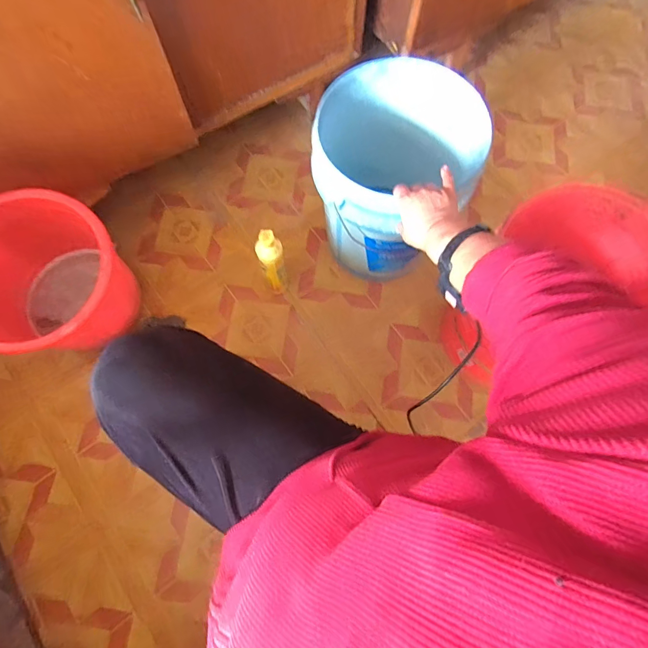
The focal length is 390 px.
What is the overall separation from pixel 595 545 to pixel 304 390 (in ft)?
2.64

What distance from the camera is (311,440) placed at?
1.627 ft

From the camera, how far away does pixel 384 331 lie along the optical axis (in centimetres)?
99.6

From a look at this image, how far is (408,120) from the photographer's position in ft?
2.63

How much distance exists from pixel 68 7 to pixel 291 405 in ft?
2.22

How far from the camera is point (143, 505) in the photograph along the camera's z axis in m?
0.85

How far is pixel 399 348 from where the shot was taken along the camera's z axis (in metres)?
0.96

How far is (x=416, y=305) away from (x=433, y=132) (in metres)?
0.40

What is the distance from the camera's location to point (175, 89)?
0.76 metres

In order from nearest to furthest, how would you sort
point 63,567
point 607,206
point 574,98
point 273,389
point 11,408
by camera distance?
point 273,389
point 607,206
point 63,567
point 11,408
point 574,98

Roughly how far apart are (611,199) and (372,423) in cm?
63.3

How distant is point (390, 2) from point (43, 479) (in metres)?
1.36

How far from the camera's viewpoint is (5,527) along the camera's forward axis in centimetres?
85.9

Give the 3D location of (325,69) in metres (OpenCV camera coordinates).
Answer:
(0.003, -0.659, 1.009)

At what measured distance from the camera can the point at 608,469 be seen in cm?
15.0

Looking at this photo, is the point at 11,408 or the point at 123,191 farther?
the point at 123,191

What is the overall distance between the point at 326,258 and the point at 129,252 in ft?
1.72

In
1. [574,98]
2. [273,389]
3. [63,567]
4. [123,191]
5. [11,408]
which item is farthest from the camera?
[574,98]

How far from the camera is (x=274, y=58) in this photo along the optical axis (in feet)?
2.97

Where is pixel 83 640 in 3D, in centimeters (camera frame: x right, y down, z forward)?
(-48.5, 63.9, 78.4)

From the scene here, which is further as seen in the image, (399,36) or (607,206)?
(399,36)

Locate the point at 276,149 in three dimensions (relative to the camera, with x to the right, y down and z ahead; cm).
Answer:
(-13.7, -50.6, 113.0)
